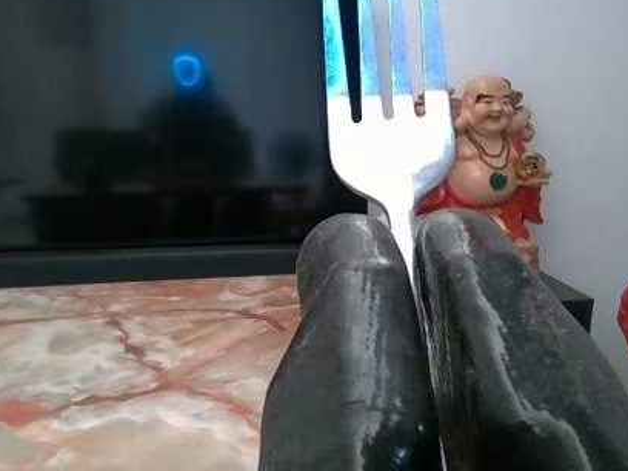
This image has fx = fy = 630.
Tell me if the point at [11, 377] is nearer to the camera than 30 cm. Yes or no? No.
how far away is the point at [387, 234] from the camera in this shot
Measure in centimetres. 9.0 cm.
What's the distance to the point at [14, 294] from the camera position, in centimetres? 79.6 cm.
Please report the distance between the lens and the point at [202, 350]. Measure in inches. 23.1 in.
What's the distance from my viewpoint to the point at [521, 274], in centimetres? 7.4 cm.
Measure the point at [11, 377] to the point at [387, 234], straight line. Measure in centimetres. 53.5 cm.
